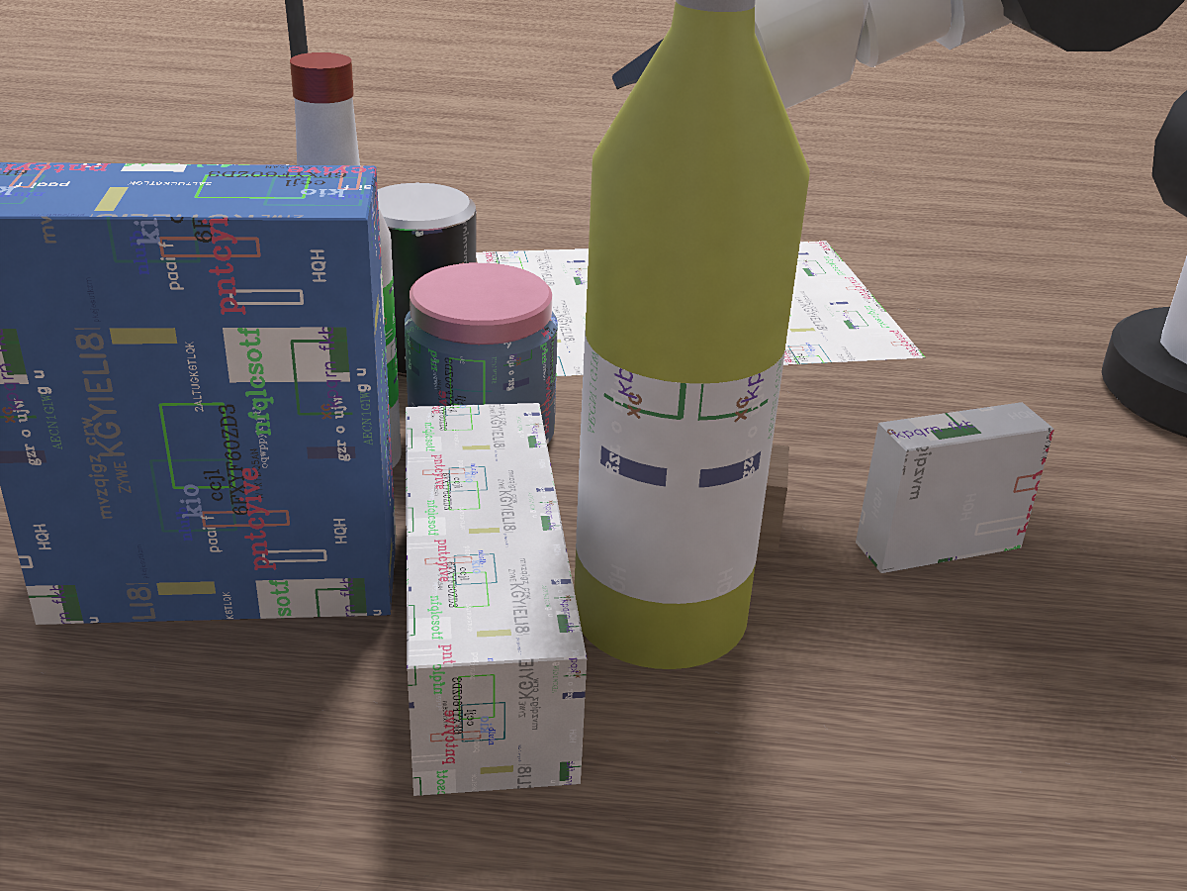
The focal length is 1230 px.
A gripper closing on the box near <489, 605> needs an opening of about 3 inches.
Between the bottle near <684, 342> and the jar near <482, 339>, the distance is 8 inches.
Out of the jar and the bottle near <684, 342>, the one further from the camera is the jar.
